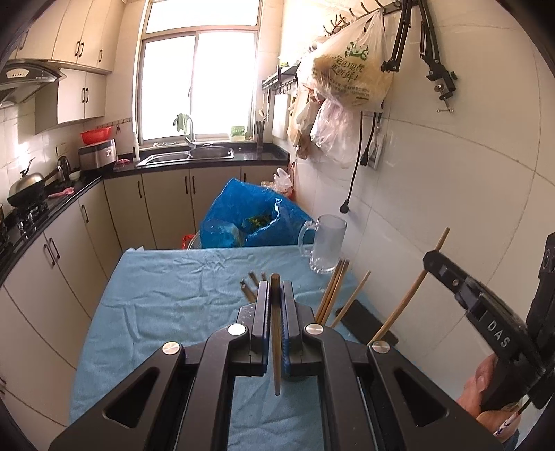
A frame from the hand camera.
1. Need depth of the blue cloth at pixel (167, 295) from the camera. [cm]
About 46.8 cm.
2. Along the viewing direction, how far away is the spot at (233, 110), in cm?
About 176.2 cm.
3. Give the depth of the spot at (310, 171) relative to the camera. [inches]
About 44.5 in.
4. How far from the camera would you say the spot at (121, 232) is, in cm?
About 145.2 cm.
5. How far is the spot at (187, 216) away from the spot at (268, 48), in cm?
About 168.9 cm.
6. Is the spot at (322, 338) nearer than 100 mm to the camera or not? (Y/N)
Y.
